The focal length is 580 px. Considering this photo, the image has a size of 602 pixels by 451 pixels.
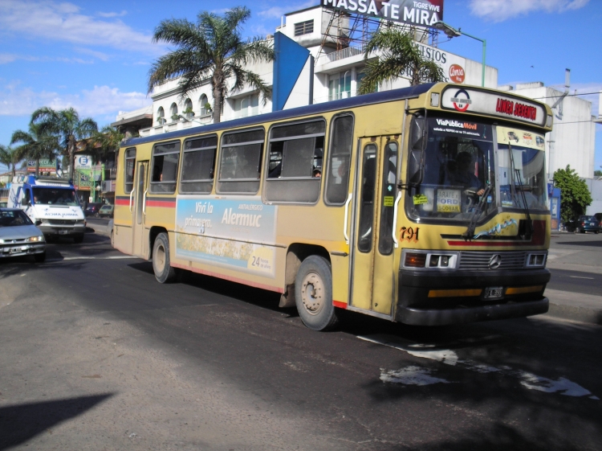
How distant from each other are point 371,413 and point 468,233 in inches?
102

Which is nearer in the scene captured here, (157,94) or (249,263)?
(249,263)

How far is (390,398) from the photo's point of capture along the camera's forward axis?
17.5 feet

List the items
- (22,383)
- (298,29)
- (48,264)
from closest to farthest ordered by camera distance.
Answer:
(22,383) < (48,264) < (298,29)

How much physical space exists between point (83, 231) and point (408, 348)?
18.3m

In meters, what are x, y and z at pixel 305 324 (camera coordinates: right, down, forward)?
(0.06, 1.41, 8.27)

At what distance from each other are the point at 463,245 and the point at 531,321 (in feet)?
11.4

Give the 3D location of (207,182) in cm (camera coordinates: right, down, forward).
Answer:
(-174, -79, 1076)

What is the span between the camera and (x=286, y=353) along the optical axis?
6867mm

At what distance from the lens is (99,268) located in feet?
48.2

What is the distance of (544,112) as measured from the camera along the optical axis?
24.9 feet

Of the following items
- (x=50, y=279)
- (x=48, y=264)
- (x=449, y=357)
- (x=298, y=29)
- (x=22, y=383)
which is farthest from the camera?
(x=298, y=29)

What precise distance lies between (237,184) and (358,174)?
10.2ft

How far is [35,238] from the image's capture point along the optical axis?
15500 millimetres

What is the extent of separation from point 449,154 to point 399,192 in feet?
2.40

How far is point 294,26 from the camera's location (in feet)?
140

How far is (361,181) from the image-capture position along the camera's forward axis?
23.9ft

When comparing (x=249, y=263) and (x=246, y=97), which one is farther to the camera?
(x=246, y=97)

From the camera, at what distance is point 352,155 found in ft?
24.4

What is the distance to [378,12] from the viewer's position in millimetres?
36531

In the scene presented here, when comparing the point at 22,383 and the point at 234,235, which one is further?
the point at 234,235

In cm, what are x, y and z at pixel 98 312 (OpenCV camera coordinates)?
(-319, 136, 909)

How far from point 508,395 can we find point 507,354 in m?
1.71
